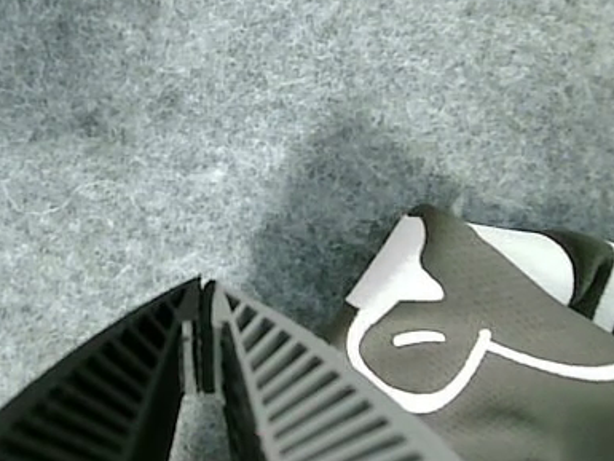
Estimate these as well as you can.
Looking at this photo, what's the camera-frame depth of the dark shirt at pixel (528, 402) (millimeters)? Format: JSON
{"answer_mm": 163}
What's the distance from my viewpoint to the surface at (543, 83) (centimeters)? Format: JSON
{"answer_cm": 16.5}
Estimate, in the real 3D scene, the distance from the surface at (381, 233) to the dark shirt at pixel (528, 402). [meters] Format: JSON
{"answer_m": 0.047}
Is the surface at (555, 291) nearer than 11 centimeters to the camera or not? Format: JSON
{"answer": false}
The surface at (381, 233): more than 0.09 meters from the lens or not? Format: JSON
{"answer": true}
